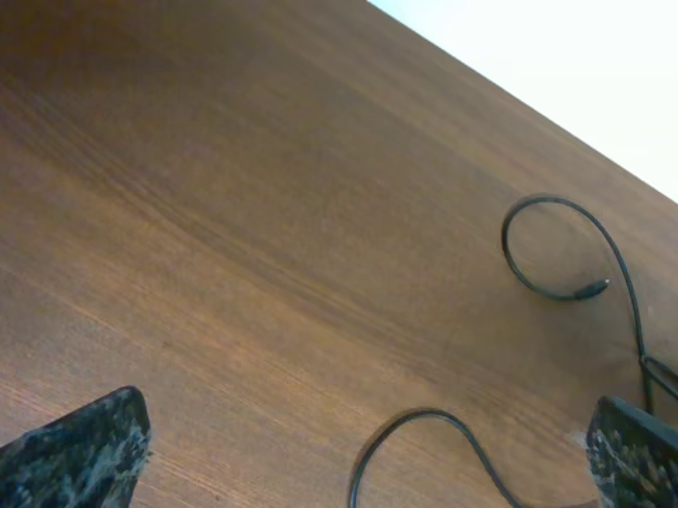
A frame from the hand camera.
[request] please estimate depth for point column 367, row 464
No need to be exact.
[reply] Its depth is about 41cm.
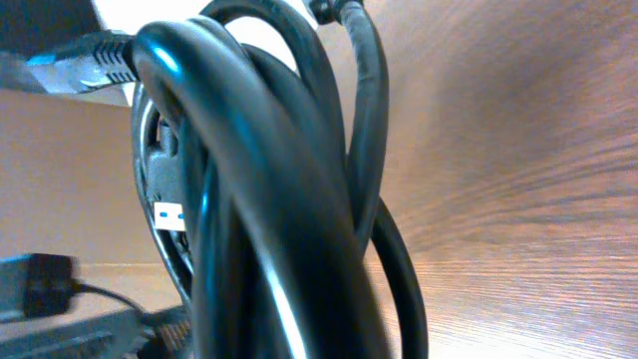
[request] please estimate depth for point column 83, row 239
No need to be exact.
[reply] Its depth is about 71cm.
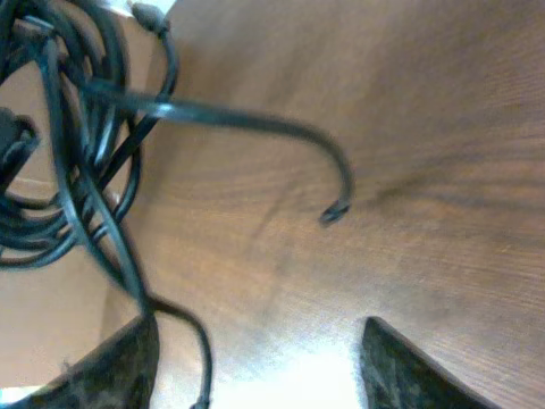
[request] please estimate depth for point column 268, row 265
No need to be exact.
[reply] Its depth is about 31cm.
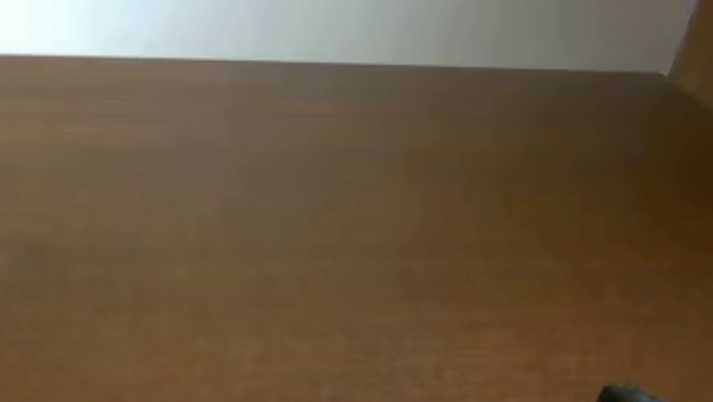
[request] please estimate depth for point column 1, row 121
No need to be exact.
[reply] Its depth is about 47cm.
